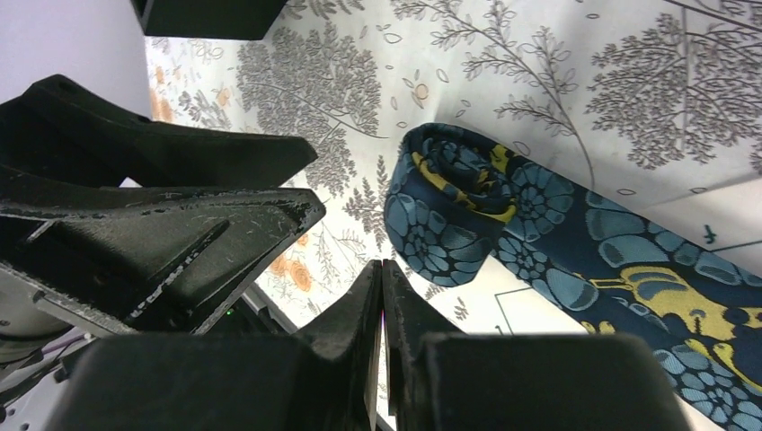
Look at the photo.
Input: How far must the end effector move forward until its tips are level with the navy floral-print fabric necktie?
A. 31 mm
B. 16 mm
Output: B.
Input: How far across, left or right, is the navy floral-print fabric necktie from the jaws?
A. right 35 mm
B. left 35 mm
Output: A.
